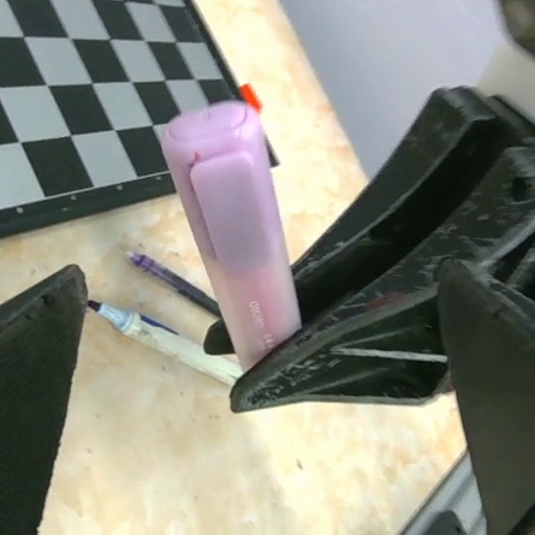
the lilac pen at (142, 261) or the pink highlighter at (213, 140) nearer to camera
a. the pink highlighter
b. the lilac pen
a
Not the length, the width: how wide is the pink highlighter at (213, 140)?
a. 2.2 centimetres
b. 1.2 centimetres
a
